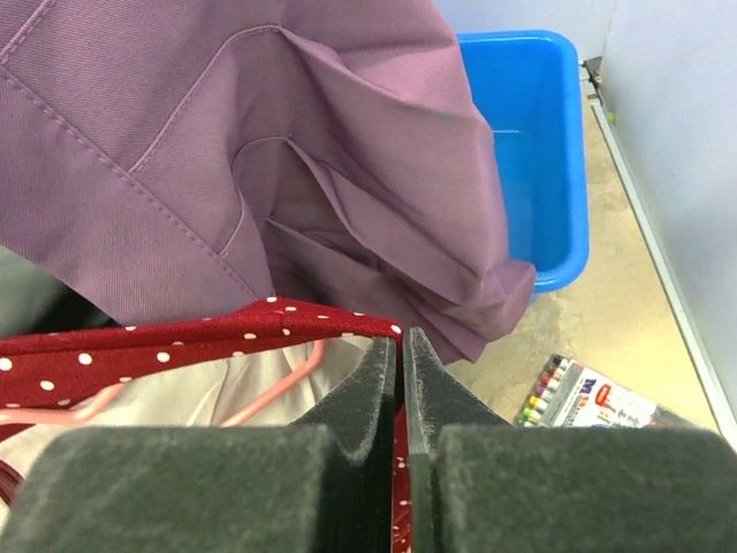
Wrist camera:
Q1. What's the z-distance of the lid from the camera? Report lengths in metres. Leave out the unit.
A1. Not in view.

Q2. Checking: how far is the blue bin from my camera right now? Report lengths in metres. Leave out the unit.
A2. 0.611

